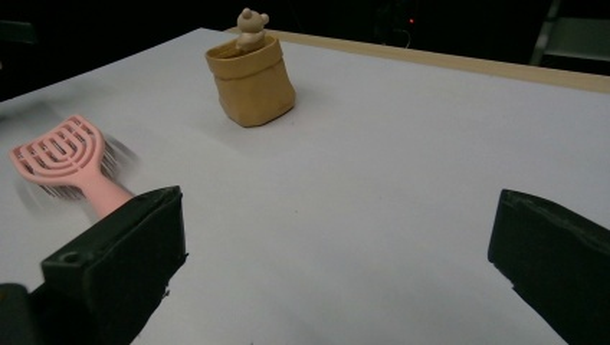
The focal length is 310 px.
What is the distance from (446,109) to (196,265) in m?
0.27

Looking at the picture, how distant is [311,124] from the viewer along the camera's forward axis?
32.9 centimetres

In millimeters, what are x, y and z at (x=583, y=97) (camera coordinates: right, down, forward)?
(269, -73, 300)

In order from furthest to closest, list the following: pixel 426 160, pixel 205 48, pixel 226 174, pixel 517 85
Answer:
1. pixel 205 48
2. pixel 517 85
3. pixel 226 174
4. pixel 426 160

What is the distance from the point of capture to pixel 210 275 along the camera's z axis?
206mm

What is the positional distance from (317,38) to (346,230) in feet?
1.62

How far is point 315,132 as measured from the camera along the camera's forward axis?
0.32m

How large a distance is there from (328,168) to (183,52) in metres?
0.46

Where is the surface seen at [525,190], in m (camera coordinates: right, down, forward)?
(0.157, 0.013, 0.221)

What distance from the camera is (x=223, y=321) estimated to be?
18.1cm

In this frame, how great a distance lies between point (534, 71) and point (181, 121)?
0.44 m

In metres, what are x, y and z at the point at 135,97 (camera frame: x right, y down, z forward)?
(-0.247, -0.111, 0.457)

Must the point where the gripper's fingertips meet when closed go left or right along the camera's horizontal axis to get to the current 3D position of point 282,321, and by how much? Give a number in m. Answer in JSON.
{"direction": "left", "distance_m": 0.021}

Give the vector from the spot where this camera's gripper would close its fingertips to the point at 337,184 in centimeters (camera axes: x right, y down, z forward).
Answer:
(1.8, 0.3, 14.1)

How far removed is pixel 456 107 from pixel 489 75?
0.308 ft

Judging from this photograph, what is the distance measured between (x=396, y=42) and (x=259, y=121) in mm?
1554

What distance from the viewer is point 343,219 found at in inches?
8.88

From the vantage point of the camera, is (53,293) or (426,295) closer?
(53,293)

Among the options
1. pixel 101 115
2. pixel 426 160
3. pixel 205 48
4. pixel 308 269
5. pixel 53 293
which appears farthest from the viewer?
pixel 205 48

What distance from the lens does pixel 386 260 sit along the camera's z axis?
0.638 ft

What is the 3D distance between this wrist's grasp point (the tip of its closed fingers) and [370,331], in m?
0.10

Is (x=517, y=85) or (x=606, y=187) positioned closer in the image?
(x=606, y=187)

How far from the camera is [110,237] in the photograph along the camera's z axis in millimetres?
62

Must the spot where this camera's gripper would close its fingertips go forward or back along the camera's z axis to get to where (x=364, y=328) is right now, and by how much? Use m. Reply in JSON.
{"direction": "forward", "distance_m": 0.054}

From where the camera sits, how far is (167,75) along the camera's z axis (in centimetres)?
50.3

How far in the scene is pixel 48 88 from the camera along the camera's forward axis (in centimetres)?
54.6

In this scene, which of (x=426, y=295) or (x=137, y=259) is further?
(x=426, y=295)
